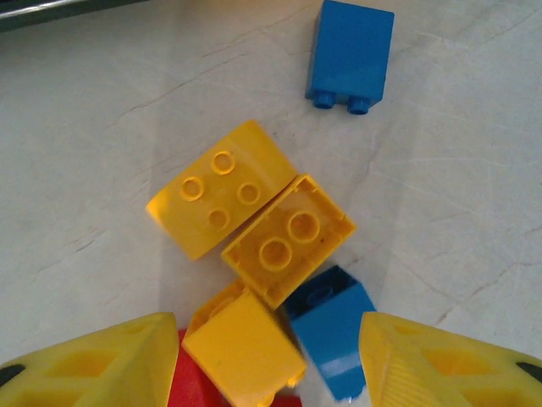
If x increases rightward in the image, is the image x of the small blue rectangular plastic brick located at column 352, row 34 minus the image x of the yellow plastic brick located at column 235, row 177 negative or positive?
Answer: Positive
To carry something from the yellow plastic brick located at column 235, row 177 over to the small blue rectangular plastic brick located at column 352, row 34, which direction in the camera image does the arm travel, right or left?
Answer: Right
